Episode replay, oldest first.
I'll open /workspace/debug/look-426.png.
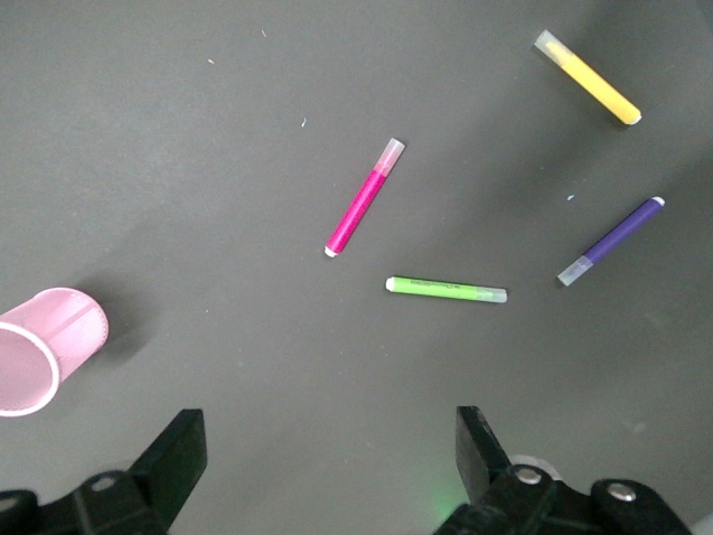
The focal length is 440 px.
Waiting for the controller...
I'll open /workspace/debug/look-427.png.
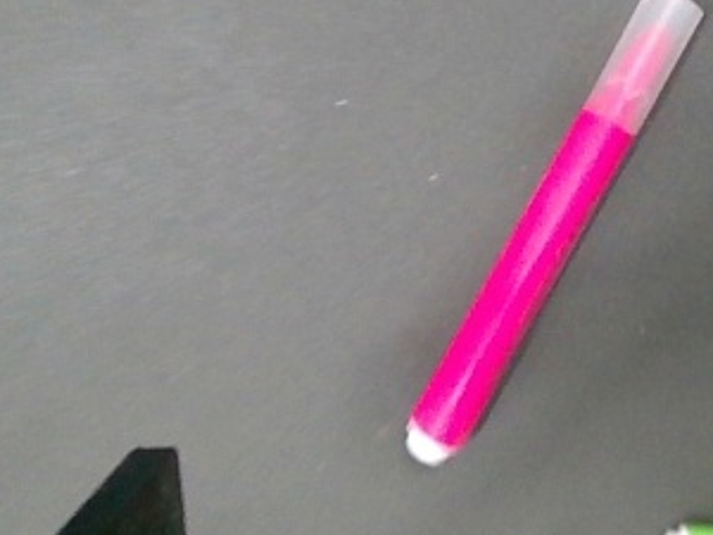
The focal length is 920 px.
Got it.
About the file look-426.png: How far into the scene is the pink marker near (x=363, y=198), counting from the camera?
approximately 0.436 m
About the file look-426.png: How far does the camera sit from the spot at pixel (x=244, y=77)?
approximately 0.403 m
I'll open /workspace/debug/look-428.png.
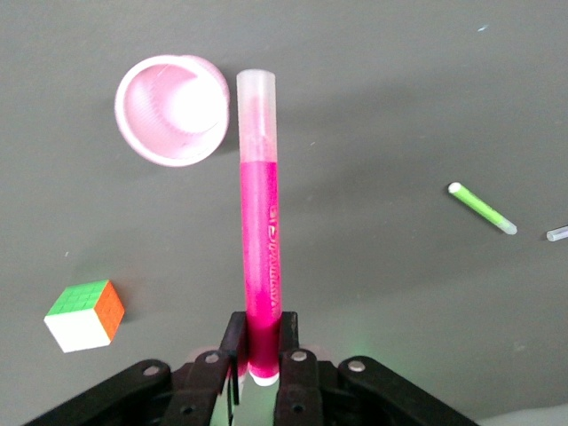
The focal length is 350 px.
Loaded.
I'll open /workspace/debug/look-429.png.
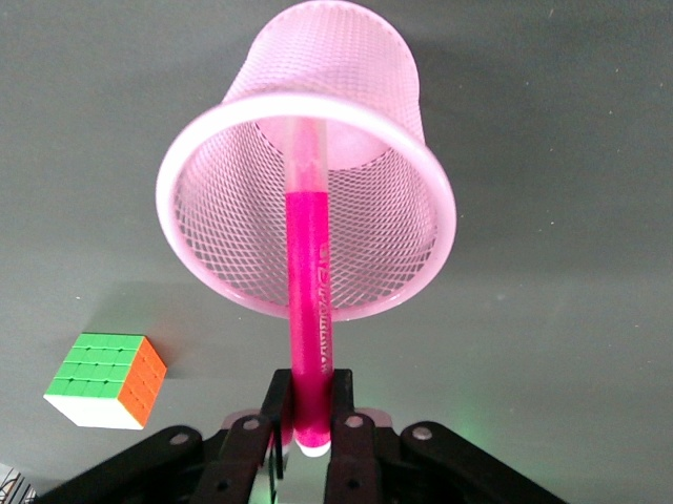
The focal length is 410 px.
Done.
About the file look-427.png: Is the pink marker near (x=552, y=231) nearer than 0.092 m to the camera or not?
no
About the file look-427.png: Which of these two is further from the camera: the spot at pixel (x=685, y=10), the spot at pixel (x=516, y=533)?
the spot at pixel (x=516, y=533)
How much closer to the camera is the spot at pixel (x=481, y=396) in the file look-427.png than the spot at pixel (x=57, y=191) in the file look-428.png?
0.165 m
